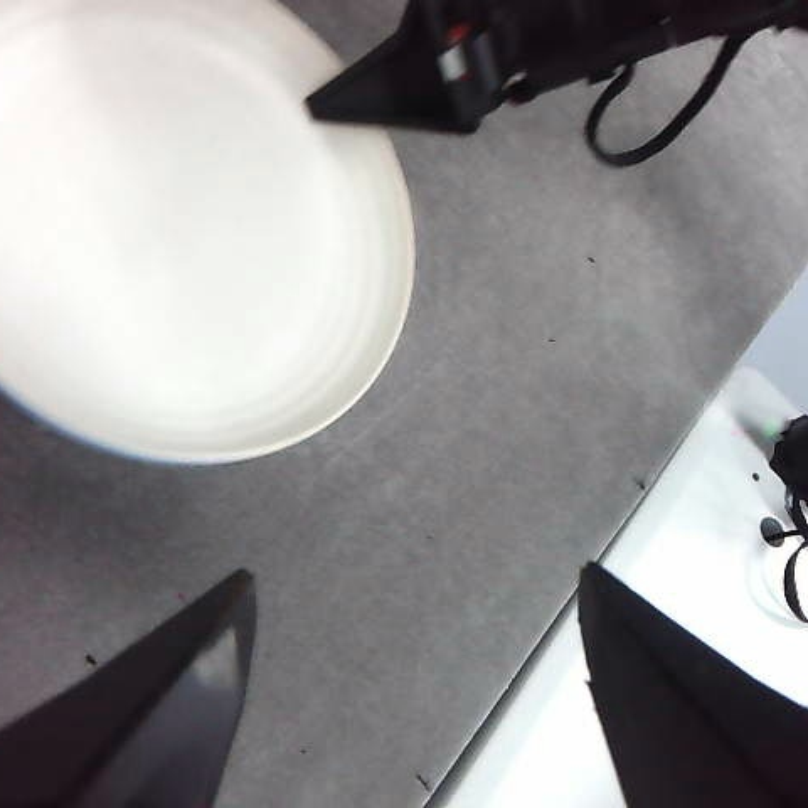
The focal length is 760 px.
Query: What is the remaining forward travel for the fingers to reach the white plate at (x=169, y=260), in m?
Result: Close to 0.224 m.
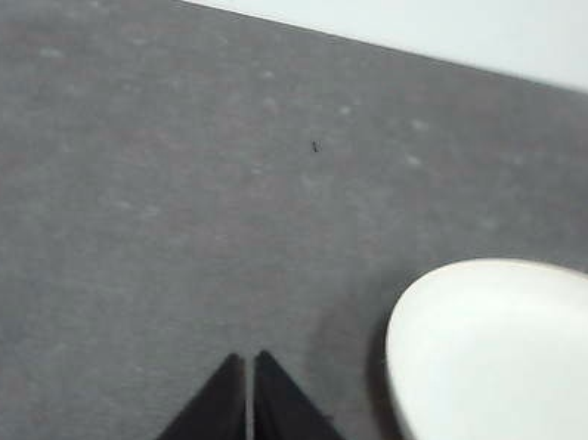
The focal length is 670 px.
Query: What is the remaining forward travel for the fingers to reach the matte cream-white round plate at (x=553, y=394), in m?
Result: Close to 0.159 m.
